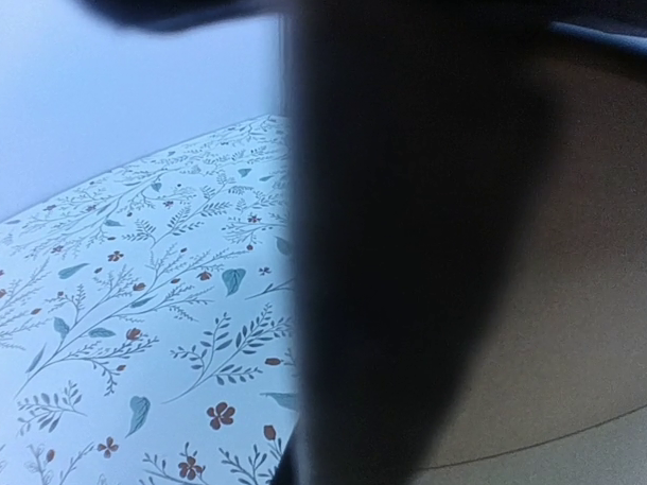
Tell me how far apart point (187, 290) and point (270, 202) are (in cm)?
15.7

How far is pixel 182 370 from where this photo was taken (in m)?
0.203

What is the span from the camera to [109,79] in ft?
1.420

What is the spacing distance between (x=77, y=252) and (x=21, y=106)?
0.785 feet

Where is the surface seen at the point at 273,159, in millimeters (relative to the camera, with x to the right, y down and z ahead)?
(-73, -119, 509)

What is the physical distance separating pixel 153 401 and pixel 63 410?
62 mm

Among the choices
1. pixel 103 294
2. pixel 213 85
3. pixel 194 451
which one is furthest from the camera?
pixel 213 85

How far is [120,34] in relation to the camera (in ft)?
1.365

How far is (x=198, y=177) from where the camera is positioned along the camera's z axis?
0.453m

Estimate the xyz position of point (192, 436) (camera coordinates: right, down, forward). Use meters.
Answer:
(-0.070, 0.104, 0.166)

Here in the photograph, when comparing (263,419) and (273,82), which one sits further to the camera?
(273,82)

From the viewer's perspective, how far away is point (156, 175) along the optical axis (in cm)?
46.3

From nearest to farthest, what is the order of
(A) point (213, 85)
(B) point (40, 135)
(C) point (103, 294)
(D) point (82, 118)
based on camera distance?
(C) point (103, 294)
(B) point (40, 135)
(D) point (82, 118)
(A) point (213, 85)

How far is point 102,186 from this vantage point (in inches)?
17.11

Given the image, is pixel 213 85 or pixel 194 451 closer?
pixel 194 451

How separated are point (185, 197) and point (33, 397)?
280 mm

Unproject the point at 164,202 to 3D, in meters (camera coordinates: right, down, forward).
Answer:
(-0.185, -0.046, 0.394)

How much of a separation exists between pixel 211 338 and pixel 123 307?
8.1 cm

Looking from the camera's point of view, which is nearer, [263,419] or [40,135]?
[263,419]

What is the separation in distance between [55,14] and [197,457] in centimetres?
52.9

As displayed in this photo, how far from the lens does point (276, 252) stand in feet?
1.028

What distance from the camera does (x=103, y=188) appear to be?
0.431 meters

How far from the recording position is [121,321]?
0.234m
